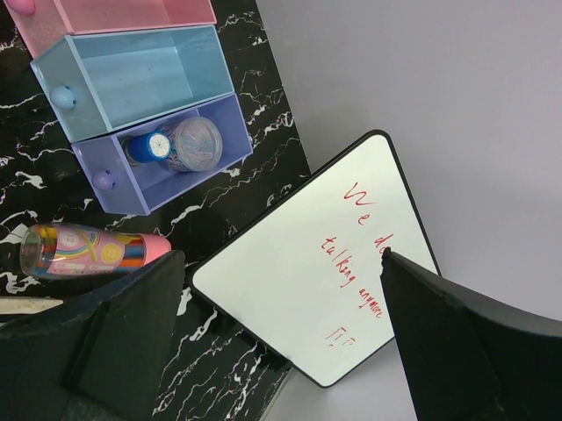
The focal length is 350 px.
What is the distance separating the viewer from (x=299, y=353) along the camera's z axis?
1.829 feet

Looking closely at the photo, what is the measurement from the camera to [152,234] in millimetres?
393

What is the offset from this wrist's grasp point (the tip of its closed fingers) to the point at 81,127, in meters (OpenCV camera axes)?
(-0.178, -0.096, 0.152)

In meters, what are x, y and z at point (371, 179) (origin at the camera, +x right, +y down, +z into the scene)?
(0.110, -0.044, 0.434)

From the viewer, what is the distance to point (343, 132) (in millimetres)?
583

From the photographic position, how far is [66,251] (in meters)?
0.28

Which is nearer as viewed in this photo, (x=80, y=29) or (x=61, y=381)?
(x=61, y=381)

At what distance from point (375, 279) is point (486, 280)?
0.690 feet

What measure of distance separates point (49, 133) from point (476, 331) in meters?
0.36

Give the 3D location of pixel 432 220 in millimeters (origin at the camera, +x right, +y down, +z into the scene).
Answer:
(252, 11, 583)

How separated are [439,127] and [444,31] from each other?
0.416 ft

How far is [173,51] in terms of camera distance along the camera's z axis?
16.18 inches

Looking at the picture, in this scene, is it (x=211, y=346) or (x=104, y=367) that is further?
(x=211, y=346)

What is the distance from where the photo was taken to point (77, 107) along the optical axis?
11.44 inches

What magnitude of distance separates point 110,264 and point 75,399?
26.7cm

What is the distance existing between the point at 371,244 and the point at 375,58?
0.27 meters

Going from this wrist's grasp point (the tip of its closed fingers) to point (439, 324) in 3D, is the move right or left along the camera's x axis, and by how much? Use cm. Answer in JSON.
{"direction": "right", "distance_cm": 4.3}

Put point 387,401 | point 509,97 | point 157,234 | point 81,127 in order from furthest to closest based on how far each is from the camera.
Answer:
point 387,401 > point 509,97 > point 157,234 > point 81,127

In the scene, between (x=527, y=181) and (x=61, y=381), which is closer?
(x=61, y=381)

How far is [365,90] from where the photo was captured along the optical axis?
1.721 ft

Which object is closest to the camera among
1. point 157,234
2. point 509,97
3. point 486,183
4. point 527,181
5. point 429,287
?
point 429,287

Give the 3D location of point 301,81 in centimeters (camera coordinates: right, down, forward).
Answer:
(2.9, -22.3, 57.3)

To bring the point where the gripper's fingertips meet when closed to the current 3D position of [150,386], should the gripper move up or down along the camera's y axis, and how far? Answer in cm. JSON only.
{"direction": "down", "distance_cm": 3.7}

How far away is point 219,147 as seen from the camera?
0.40 m

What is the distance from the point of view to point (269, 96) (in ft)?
1.85

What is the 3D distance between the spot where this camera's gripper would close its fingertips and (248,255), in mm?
273

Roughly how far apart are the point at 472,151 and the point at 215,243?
38.6cm
